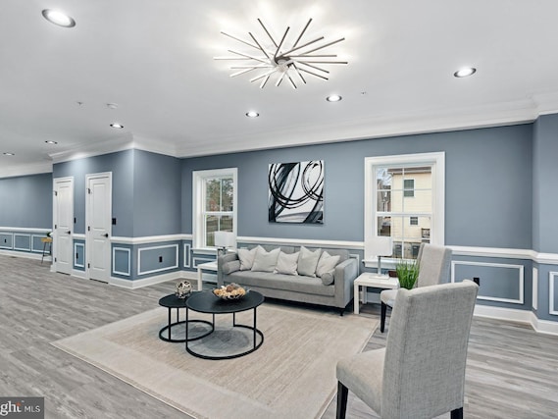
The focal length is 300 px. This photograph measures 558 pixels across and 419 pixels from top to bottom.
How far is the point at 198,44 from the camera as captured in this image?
7.88ft

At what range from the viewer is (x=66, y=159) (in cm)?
657

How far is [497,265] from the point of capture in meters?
3.68

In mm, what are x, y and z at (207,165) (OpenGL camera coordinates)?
(-1377, 852, -5882)

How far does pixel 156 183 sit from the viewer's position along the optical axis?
5788 millimetres

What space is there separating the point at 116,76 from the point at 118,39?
725mm

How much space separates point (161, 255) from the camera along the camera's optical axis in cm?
584

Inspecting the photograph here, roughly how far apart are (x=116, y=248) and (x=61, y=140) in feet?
7.42

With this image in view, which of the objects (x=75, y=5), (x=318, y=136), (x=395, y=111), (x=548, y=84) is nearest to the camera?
(x=75, y=5)

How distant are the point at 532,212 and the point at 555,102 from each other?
4.10ft

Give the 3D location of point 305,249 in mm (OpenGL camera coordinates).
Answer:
(403, -607, -4527)

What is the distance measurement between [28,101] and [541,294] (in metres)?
6.34

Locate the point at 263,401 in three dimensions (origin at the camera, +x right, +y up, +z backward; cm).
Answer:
(-11, -134, -211)

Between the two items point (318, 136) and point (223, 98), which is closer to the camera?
point (223, 98)

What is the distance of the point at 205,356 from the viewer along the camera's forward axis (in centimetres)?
276

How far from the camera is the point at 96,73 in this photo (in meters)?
2.93

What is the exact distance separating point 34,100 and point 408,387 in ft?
15.3

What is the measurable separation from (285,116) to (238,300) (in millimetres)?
2545

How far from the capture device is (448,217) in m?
3.95

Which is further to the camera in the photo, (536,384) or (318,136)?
(318,136)

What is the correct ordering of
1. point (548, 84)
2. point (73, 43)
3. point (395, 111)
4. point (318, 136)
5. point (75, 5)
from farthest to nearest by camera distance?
point (318, 136) > point (395, 111) > point (548, 84) > point (73, 43) > point (75, 5)

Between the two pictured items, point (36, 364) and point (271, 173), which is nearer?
point (36, 364)

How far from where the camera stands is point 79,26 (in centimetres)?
220
